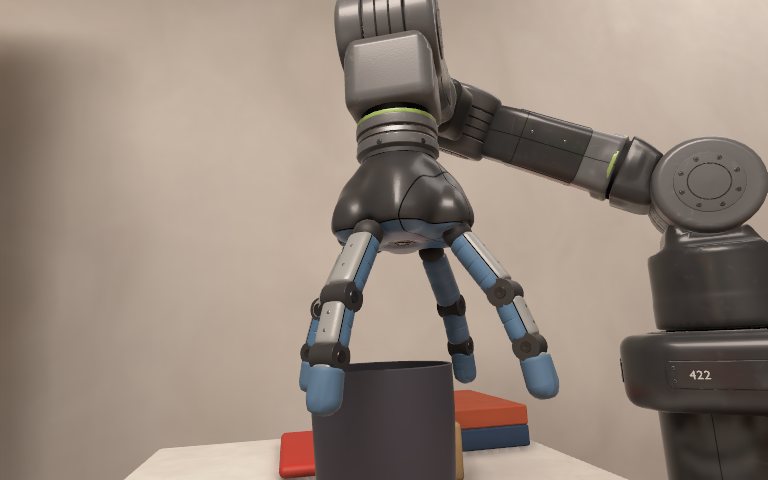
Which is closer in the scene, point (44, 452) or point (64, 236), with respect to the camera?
point (44, 452)

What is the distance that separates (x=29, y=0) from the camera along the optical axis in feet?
4.474

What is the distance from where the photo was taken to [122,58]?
1.381 m

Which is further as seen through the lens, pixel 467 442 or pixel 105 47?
pixel 105 47

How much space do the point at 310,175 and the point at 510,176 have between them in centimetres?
62.6

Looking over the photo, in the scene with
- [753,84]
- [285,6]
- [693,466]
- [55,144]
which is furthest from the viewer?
[753,84]

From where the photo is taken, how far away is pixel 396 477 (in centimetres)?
29.0

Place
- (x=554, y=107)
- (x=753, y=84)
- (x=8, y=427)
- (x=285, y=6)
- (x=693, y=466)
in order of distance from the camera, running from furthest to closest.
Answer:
(x=753, y=84) > (x=554, y=107) > (x=285, y=6) > (x=8, y=427) > (x=693, y=466)

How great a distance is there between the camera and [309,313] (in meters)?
1.340

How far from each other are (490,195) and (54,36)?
4.352 feet

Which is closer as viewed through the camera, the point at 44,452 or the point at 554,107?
the point at 44,452

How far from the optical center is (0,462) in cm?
113.7

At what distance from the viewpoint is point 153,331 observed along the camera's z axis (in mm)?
1255

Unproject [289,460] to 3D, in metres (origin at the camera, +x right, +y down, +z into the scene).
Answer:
(-0.113, 0.263, 0.582)

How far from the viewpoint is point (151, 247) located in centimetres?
129.5

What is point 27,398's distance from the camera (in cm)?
117.3

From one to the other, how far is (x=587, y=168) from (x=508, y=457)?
38.1 centimetres

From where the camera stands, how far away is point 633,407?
146.7 centimetres

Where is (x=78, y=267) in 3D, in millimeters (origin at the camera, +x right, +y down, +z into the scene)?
(-783, 70, 1252)

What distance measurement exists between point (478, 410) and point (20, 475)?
1133 millimetres

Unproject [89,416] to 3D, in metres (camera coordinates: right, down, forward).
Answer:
(-0.718, 0.430, 1.190)

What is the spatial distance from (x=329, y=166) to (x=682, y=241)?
1.027 m

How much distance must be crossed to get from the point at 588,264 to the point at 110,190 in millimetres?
1407
